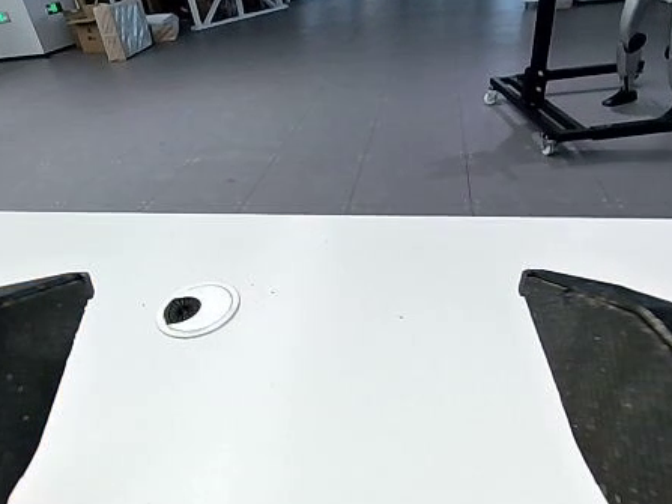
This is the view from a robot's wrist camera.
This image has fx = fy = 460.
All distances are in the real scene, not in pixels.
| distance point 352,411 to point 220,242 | 20.9cm |
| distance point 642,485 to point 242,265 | 31.8cm |
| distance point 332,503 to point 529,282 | 15.5cm |
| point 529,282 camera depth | 9.8cm |
